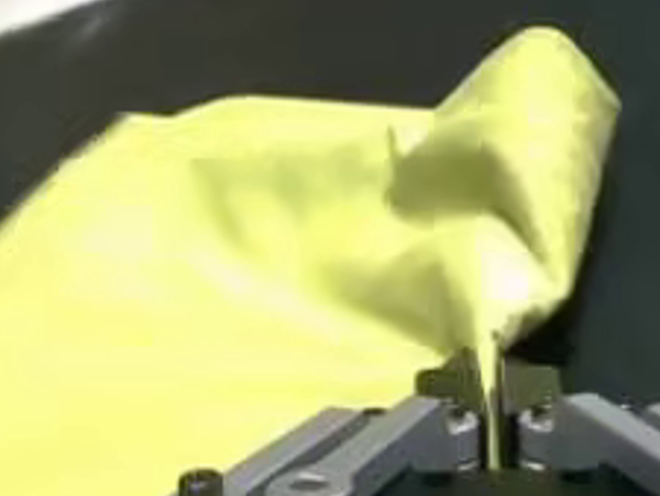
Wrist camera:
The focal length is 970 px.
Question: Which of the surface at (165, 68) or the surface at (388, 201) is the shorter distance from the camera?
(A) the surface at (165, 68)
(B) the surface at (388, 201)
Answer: (B) the surface at (388, 201)

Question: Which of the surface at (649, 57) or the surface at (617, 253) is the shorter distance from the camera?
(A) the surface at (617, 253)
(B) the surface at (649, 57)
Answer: (A) the surface at (617, 253)

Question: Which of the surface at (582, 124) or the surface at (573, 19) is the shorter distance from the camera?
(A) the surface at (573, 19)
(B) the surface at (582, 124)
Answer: (B) the surface at (582, 124)

